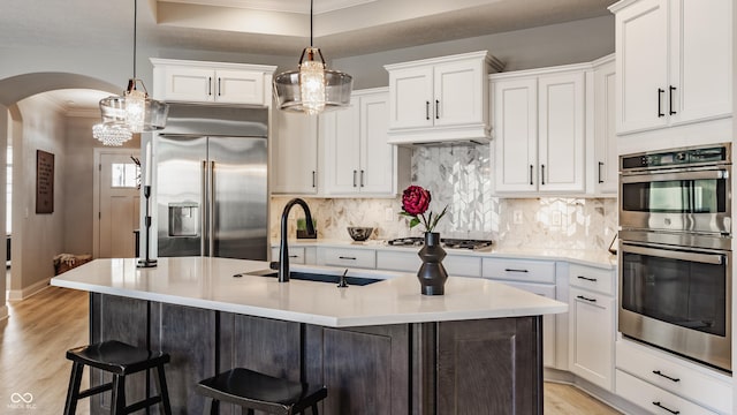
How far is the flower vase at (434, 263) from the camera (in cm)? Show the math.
Edge pixels: (432, 232), (432, 295)
True size ≈ 25.1 cm
Size in pixels = 295 - 232 = 63 px
Focal length ≈ 510 px
Depth = focal length · true size / size in pixels = 510 · 25.1 / 63 = 203.2 cm
